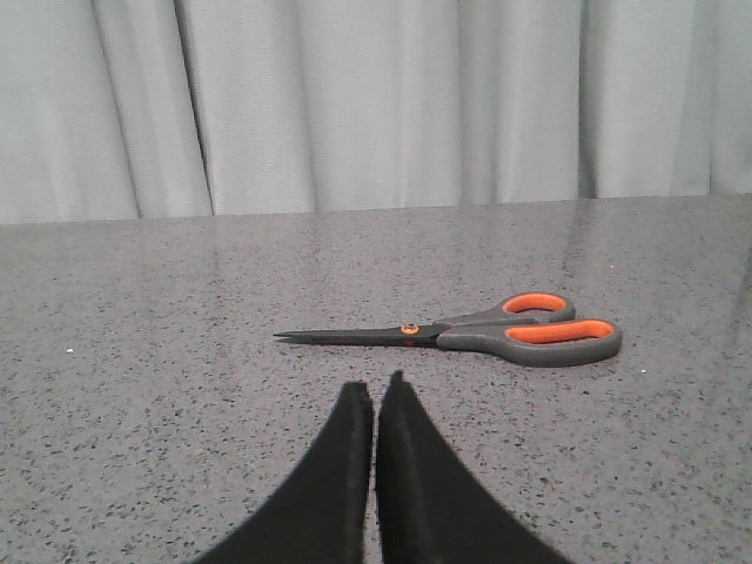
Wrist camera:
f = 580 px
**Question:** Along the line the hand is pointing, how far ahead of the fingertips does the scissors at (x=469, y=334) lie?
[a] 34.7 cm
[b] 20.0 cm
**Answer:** b

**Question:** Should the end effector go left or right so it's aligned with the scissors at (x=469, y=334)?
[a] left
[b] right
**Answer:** b

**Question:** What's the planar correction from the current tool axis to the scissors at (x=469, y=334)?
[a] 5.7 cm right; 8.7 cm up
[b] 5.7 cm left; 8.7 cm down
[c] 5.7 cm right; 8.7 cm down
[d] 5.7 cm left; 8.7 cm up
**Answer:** c

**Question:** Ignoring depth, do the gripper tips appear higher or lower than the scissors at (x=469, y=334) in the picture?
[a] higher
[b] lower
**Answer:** b

